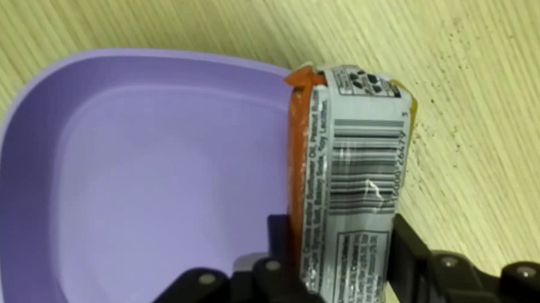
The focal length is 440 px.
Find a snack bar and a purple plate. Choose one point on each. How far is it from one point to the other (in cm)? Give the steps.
Snack bar: at (349, 163), depth ~ 14.9 cm
Purple plate: at (149, 206), depth ~ 24.1 cm
Gap in the image plane ~ 9.1 cm
Depth gap = 24.1 - 14.9 = 9.2 cm
Total distance = sqrt(gap in the image plane**2 + depth gap**2) = sqrt(9.1**2 + 9.2**2) = 12.9 cm
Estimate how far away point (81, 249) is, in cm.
24.7
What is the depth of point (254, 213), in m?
0.238
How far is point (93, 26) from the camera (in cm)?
22.6
